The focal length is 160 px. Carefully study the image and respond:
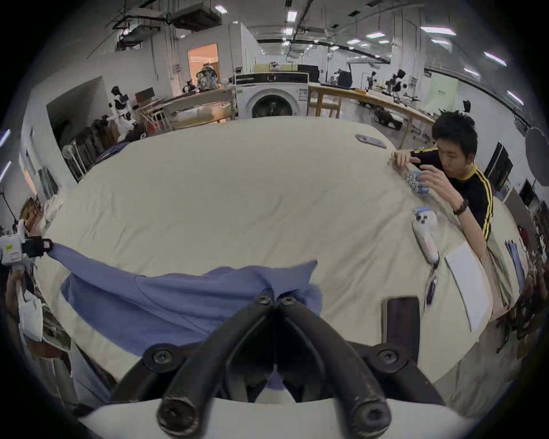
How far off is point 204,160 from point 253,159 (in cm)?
18.1

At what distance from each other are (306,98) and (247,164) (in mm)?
1106

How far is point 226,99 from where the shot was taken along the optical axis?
1263 millimetres

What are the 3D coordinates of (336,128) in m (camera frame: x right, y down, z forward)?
(0.319, -0.467, 0.711)

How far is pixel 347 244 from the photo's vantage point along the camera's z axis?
28.9cm

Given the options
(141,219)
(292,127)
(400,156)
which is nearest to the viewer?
(141,219)

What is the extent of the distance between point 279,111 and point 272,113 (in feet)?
0.225

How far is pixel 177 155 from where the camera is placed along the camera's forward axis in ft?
1.840

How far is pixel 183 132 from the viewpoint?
0.781 metres

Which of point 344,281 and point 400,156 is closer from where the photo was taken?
point 344,281

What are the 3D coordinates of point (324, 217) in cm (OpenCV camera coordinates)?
(10.5, -0.4, 33.3)

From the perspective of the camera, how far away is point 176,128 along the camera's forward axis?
1.387 meters

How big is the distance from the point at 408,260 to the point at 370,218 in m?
0.128

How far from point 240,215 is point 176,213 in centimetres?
16.7

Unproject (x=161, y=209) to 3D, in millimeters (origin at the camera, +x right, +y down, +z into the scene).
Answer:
(-298, -26, 363)

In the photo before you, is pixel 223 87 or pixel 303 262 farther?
pixel 223 87

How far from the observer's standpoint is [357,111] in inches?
165.40

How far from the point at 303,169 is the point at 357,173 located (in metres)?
0.169

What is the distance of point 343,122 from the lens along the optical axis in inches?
31.50

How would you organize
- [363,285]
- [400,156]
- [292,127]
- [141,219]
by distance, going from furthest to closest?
[292,127] > [400,156] > [141,219] > [363,285]

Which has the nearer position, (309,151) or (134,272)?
(134,272)

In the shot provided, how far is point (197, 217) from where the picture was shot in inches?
13.51

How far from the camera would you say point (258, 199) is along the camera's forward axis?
0.374 m
